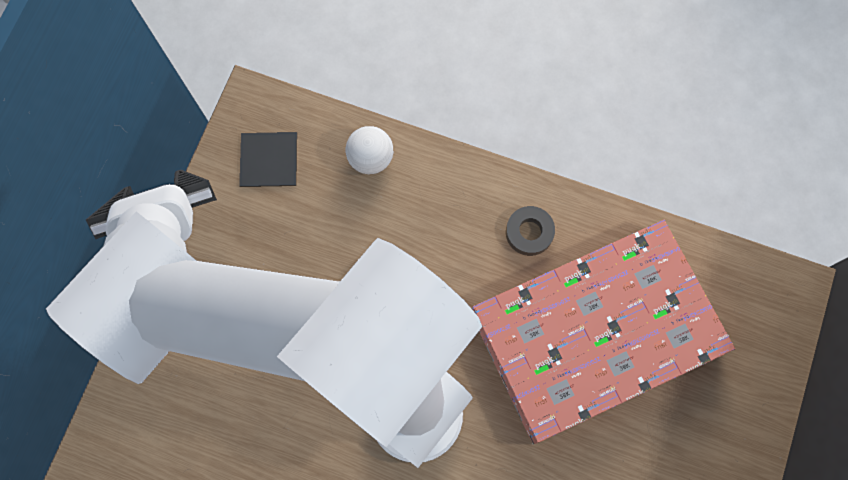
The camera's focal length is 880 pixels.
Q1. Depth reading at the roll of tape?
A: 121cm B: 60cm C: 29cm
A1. A

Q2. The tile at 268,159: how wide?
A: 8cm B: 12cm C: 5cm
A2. A

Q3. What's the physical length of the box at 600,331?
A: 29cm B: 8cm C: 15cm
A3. A

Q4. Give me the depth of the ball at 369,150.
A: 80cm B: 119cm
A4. B

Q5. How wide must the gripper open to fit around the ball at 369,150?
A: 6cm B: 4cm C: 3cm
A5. A

